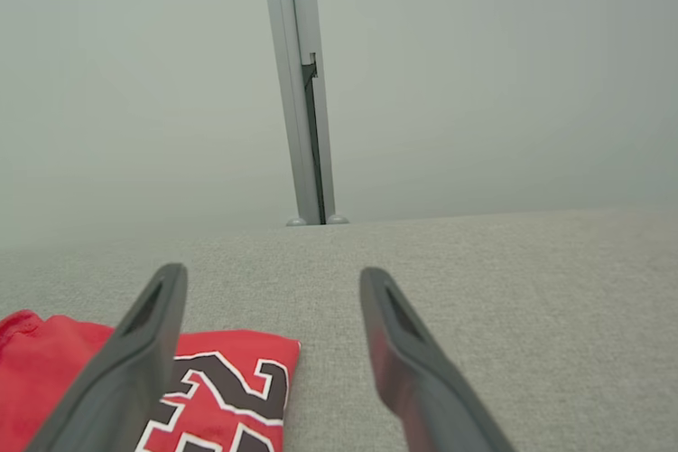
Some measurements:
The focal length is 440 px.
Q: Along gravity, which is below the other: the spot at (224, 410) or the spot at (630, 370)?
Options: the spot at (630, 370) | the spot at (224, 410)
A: the spot at (630, 370)
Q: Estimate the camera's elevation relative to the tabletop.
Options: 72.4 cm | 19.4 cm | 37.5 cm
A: 19.4 cm
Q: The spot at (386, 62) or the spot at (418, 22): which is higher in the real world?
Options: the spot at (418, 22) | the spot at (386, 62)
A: the spot at (418, 22)
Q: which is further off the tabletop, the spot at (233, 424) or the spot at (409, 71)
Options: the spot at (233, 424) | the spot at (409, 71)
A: the spot at (409, 71)
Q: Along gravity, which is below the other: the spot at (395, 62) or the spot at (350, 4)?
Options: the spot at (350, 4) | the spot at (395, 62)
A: the spot at (395, 62)
